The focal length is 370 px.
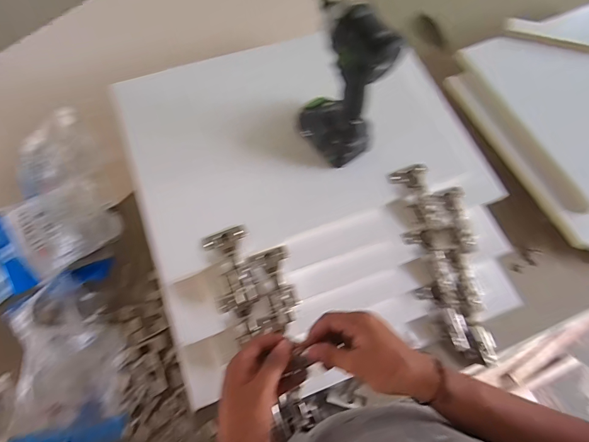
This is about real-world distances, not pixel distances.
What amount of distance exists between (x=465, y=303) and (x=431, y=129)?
0.301 m

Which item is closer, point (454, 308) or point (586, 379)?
point (454, 308)

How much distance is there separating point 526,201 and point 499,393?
0.477m

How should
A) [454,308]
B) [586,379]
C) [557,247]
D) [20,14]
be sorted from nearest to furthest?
[454,308] → [557,247] → [20,14] → [586,379]

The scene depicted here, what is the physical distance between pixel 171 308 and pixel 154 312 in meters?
0.092

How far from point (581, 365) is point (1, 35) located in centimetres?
231.1

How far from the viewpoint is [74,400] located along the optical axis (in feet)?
1.718

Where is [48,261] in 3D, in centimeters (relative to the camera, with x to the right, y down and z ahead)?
(-38.0, 6.3, 55.9)

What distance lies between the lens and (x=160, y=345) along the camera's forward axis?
0.585 meters

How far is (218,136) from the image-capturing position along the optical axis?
640 mm

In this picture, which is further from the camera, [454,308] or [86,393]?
[454,308]

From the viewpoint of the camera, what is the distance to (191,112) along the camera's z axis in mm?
623

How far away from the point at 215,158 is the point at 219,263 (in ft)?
0.649

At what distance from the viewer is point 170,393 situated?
0.566 metres

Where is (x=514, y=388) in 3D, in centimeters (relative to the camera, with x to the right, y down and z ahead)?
(78.8, 60.2, 133.8)

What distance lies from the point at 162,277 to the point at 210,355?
0.453 feet

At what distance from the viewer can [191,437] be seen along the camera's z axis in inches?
21.50

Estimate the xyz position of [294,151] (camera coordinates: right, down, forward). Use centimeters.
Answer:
(-0.1, -12.1, 63.3)

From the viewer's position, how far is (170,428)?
0.552 m

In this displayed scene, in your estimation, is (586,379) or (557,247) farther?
(586,379)

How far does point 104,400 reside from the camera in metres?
0.535

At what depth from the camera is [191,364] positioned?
55.5 centimetres

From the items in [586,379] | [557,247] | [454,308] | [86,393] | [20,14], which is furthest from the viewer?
[586,379]
